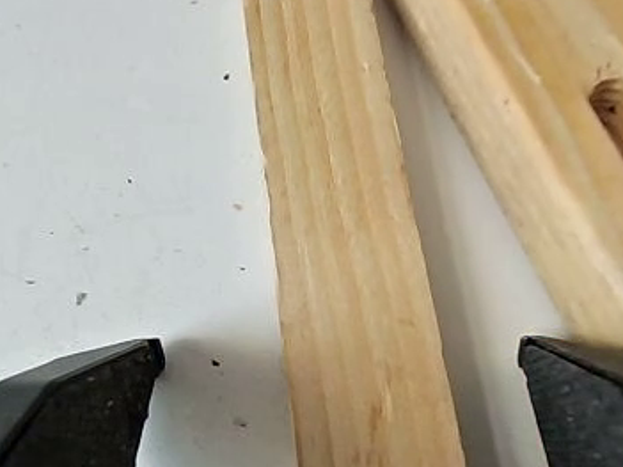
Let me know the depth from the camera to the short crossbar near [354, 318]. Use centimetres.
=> Approximately 9.2 centimetres.
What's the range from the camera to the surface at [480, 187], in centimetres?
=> Approximately 11.8 centimetres.
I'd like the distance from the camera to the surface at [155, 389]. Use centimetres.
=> Approximately 9.9 centimetres.
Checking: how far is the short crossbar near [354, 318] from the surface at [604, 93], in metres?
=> Approximately 0.062 metres.
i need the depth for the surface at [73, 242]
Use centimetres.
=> Approximately 11.2 centimetres.
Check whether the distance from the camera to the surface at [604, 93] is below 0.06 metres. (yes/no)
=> No.
